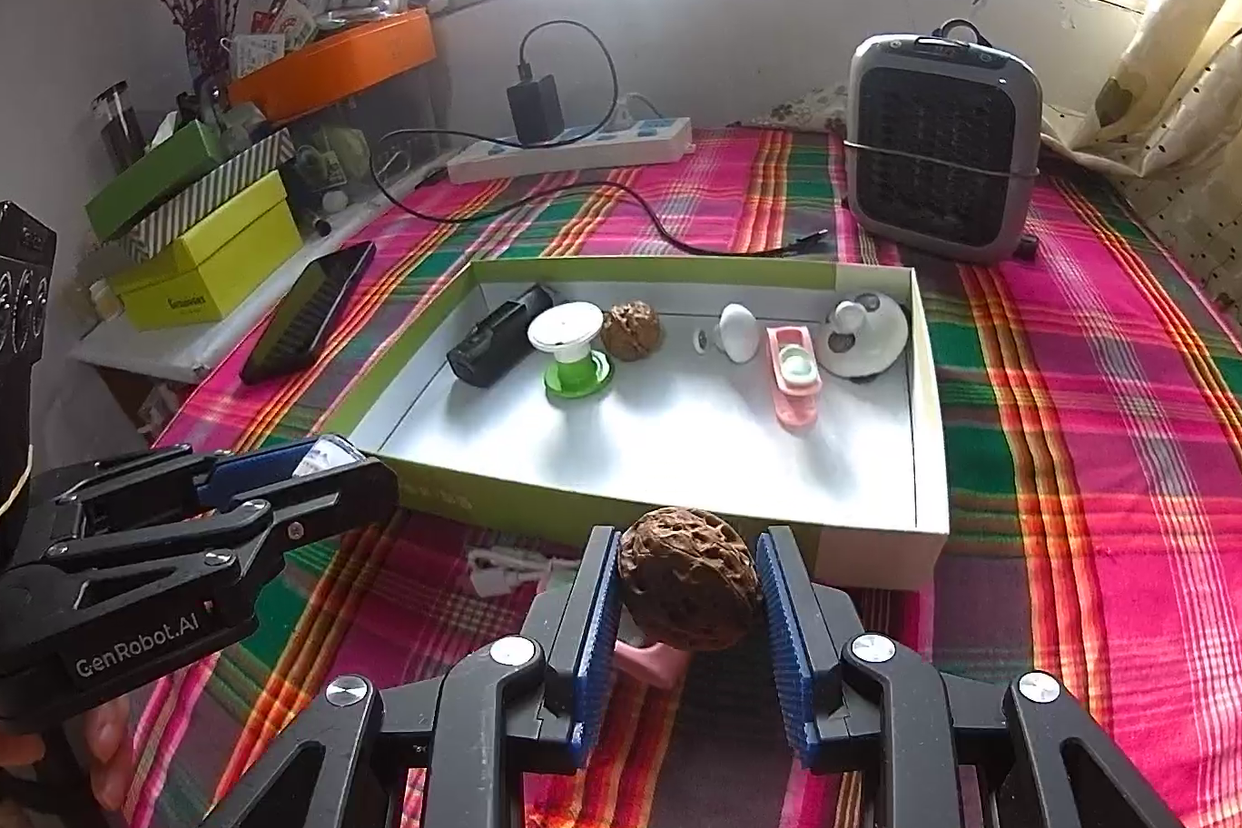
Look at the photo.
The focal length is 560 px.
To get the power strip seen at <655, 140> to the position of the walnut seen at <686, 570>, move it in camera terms 2.6 centimetres right, 26.8 centimetres down and 36.7 centimetres back.
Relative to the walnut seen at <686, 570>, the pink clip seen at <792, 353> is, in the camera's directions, 4.4 centimetres right, 5.1 centimetres up and 12.6 centimetres forward.
